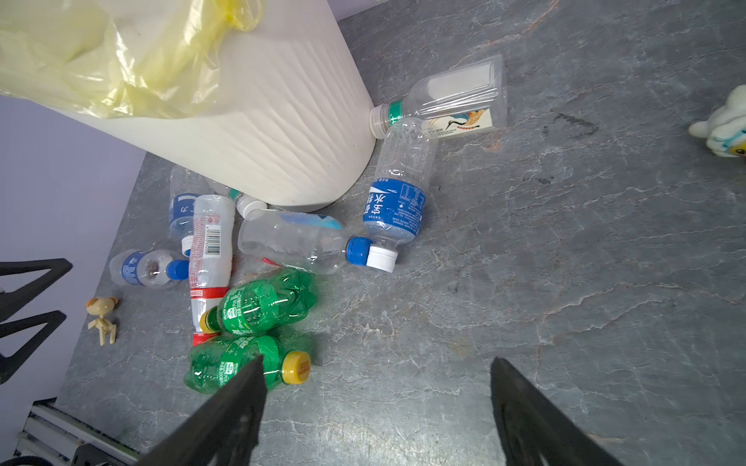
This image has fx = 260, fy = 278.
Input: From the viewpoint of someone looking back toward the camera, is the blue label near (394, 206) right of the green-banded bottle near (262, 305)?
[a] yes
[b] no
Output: b
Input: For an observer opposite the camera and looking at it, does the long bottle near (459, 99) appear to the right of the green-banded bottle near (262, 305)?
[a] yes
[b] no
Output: b
